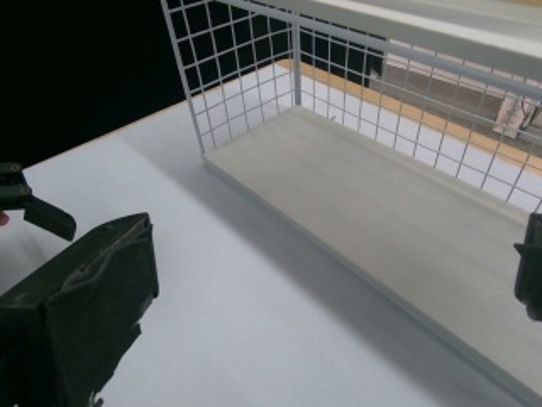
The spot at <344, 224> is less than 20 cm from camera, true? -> no
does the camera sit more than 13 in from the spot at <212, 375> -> no
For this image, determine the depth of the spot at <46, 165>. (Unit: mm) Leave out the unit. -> 465
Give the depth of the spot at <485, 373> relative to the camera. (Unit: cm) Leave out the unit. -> 24
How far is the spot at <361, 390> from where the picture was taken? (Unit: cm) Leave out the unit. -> 24
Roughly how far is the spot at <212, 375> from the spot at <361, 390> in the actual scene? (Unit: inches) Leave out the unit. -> 4
